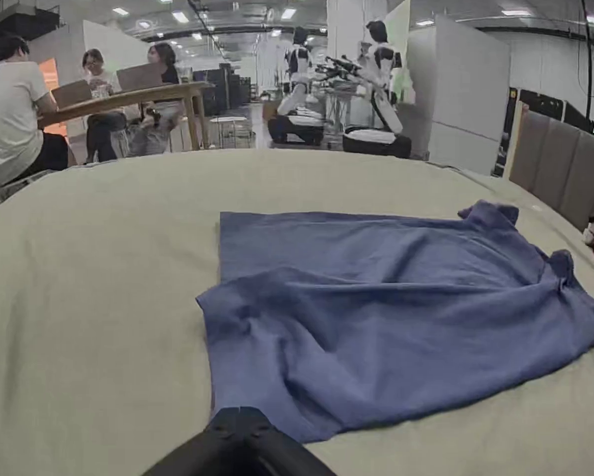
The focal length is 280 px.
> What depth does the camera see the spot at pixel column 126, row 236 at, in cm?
Approximately 36.9 cm.
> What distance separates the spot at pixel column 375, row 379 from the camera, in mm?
Estimated at 198 mm.
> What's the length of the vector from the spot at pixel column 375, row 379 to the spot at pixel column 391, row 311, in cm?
Around 8.3 cm.
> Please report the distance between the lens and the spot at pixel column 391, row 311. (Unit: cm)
About 26.6 cm.
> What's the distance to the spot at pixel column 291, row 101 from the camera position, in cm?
Estimated at 344.0 cm.
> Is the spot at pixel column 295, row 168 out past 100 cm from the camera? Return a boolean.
false
